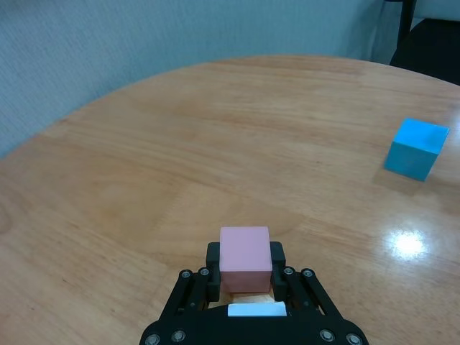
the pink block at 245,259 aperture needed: 0.029 m
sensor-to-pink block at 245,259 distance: 0.163 m
